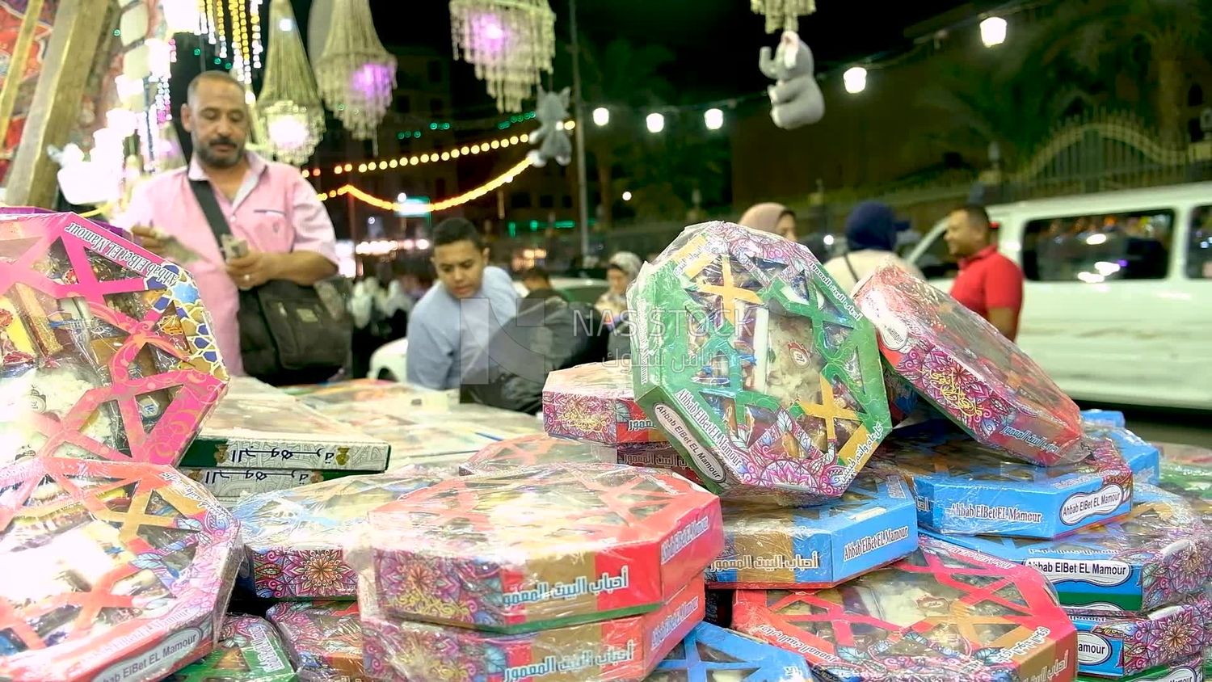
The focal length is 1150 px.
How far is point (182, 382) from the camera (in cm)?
202.0
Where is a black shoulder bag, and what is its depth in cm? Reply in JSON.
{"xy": [286, 319], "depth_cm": 338.4}
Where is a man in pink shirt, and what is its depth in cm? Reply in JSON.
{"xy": [244, 208], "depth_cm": 348.3}
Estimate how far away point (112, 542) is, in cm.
176.2
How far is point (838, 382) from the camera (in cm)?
206.2
